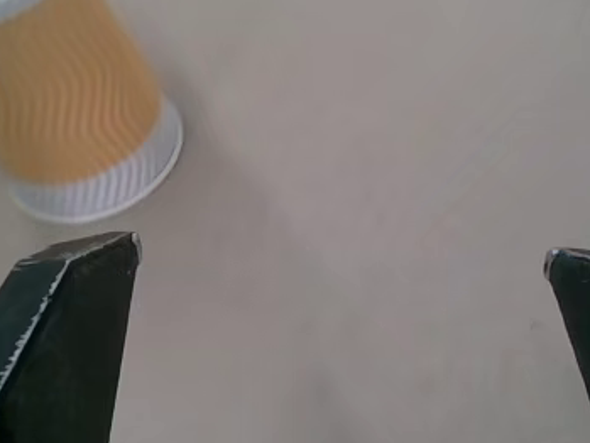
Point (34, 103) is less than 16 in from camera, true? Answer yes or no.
Yes.
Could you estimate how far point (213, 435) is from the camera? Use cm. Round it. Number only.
18
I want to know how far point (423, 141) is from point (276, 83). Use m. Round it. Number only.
0.07
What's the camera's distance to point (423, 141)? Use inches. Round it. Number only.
9
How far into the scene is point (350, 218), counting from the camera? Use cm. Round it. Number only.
22
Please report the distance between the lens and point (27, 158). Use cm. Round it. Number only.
22
